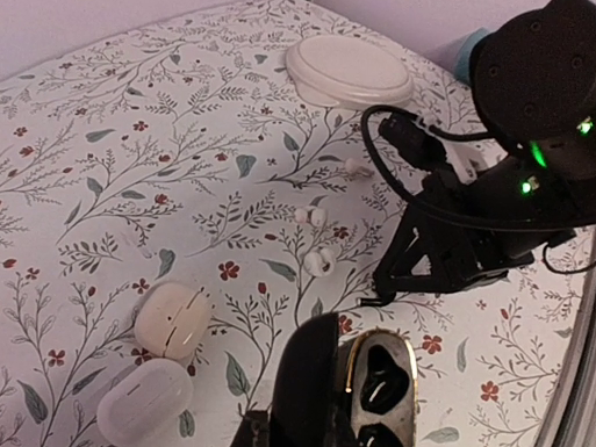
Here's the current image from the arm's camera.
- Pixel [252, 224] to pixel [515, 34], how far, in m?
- 0.248 meters
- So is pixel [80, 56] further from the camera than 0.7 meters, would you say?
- no
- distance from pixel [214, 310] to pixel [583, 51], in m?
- 0.266 meters
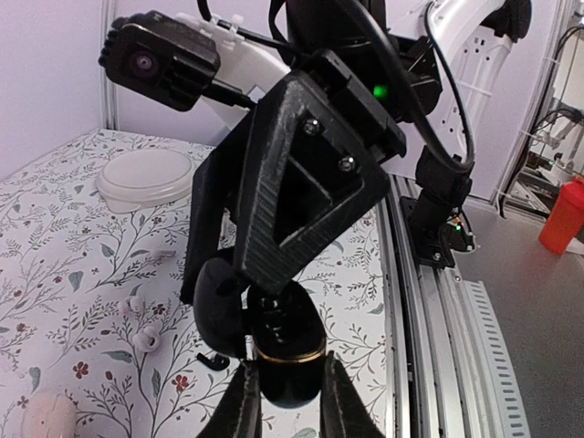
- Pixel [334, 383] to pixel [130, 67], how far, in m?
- 0.149 meters
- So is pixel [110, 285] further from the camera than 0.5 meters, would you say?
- no
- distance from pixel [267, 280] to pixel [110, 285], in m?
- 0.296 meters
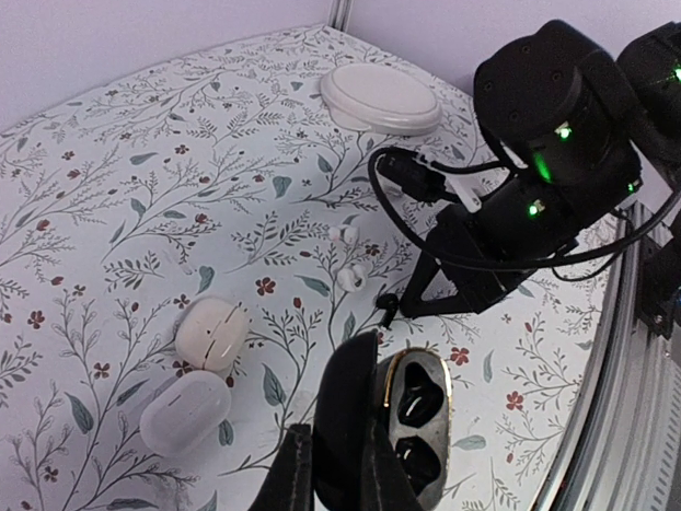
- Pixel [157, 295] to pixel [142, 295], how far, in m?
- 0.012 meters
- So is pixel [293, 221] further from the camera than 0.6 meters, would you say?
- no
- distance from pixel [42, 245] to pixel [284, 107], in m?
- 0.336 meters
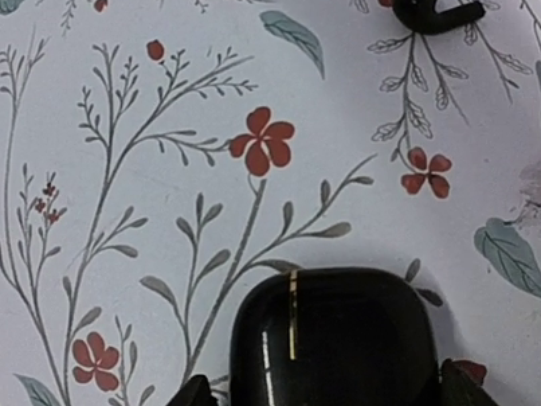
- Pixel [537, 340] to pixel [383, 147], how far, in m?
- 0.067 meters
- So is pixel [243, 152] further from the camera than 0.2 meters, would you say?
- no
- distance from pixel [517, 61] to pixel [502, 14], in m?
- 0.019 meters
